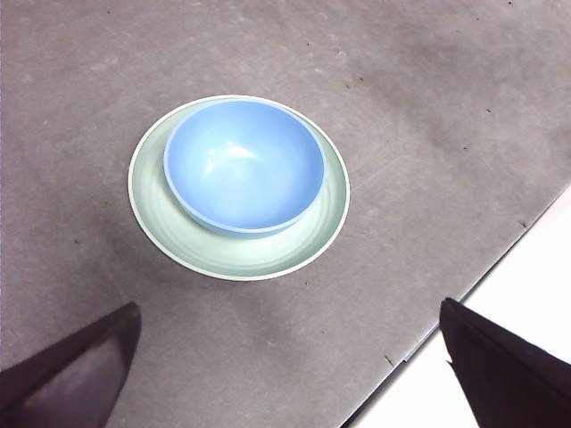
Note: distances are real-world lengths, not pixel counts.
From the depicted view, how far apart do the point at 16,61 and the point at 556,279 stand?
597mm

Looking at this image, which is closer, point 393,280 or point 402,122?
point 393,280

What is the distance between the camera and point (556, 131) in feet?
1.69

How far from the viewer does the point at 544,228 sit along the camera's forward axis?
0.44 metres

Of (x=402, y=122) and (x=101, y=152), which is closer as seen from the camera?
(x=101, y=152)

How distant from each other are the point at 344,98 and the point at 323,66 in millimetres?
54

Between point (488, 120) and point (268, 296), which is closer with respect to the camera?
point (268, 296)

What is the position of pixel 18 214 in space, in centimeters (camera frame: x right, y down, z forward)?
(-23.3, 0.0, 34.6)

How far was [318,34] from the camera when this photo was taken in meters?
0.52

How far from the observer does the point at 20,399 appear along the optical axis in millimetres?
75

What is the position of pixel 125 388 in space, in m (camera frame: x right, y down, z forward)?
(-0.122, 0.127, 0.298)

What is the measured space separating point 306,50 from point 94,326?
1.535 ft

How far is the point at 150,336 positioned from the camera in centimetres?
31.8

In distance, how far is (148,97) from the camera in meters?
0.43

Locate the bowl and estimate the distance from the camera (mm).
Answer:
(244, 167), 395 mm

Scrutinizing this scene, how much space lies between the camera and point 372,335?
34.9 cm

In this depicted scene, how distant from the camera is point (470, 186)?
0.45 meters

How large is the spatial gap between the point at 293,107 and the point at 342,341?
258mm
